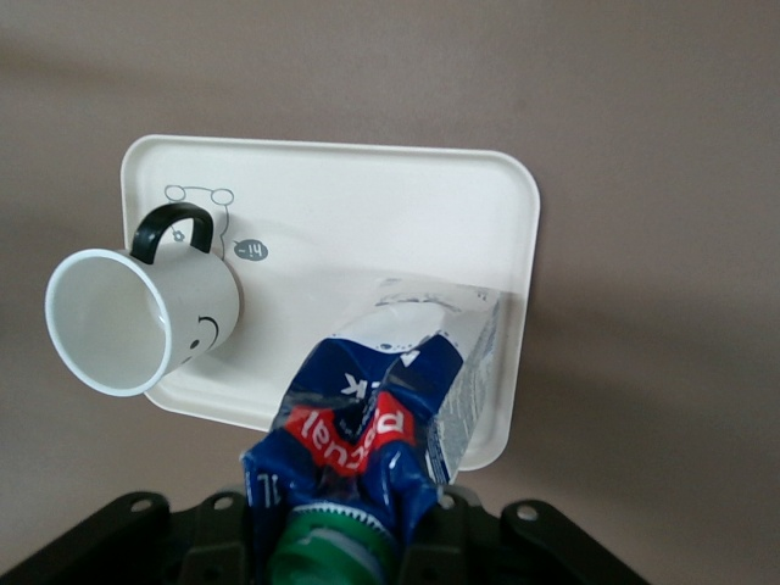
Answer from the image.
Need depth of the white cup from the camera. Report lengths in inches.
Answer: 13.7 inches
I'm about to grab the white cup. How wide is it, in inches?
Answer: 3.1 inches
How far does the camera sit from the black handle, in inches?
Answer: 11.3 inches
